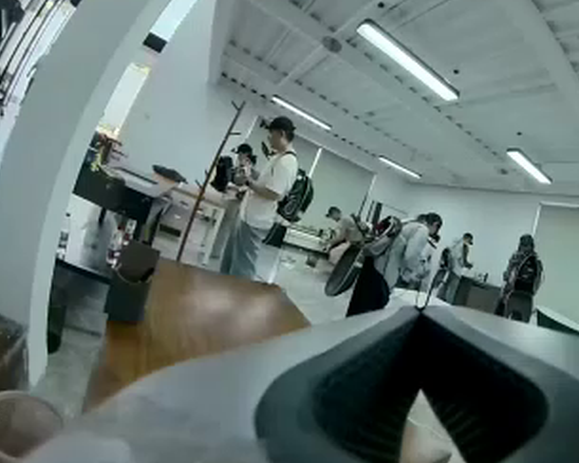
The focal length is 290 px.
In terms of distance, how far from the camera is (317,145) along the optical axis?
4.98 metres

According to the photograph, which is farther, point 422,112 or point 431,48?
point 422,112

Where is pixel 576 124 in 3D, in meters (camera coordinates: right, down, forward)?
(2.914, -1.012, 1.825)

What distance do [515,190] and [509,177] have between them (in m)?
0.32

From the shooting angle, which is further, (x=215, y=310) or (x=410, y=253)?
(x=410, y=253)

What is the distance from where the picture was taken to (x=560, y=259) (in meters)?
3.01

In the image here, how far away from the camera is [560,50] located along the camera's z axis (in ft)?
3.69

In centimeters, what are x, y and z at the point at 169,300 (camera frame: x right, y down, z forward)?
(-33.6, 19.6, 86.1)

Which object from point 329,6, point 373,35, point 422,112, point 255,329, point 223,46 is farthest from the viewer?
point 223,46

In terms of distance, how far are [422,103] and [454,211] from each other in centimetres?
227.1

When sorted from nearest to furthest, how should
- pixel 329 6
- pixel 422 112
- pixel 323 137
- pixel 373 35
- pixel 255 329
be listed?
pixel 255 329 < pixel 373 35 < pixel 329 6 < pixel 422 112 < pixel 323 137

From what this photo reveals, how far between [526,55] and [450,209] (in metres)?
3.27

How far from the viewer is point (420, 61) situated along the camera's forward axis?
1883 millimetres

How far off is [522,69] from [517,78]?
167mm

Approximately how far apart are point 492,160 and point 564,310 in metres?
2.57

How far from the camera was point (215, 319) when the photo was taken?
0.86 m

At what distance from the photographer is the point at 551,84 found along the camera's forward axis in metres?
1.55

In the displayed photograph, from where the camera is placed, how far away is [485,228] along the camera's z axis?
3.89m

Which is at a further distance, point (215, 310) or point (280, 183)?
point (280, 183)

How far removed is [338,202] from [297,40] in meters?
2.73

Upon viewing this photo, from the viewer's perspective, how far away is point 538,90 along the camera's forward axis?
67.70 inches

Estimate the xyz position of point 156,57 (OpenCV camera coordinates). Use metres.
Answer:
(-2.751, -3.037, 5.050)

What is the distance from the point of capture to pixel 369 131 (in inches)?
177.64
